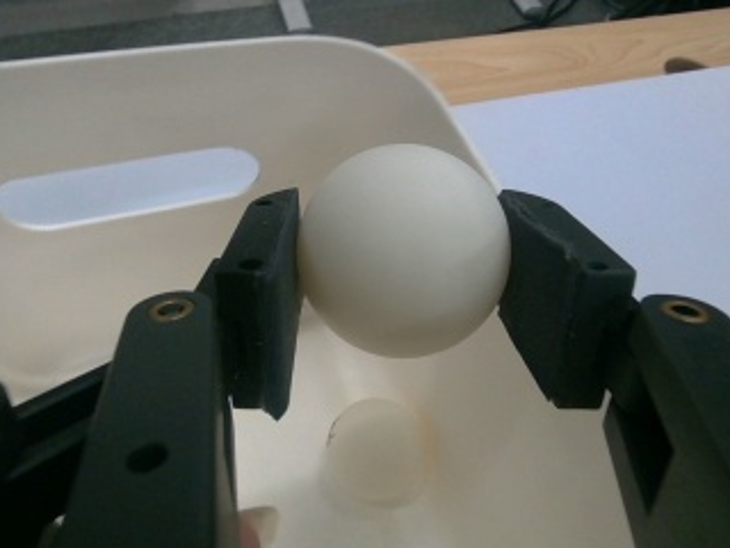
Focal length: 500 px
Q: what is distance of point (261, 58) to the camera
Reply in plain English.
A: From the lens, point (261, 58) is about 14.4 centimeters away.
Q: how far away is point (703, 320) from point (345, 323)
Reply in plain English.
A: The estimated distance from point (703, 320) to point (345, 323) is 6.2 centimeters.
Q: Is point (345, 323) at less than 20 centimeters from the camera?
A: yes
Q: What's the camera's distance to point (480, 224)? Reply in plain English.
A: In camera coordinates, point (480, 224) has a depth of 10.2 centimeters.
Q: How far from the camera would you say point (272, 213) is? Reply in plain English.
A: Seen from the camera, point (272, 213) lies at a depth of 10.1 centimeters.
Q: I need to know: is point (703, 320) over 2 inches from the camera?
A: yes
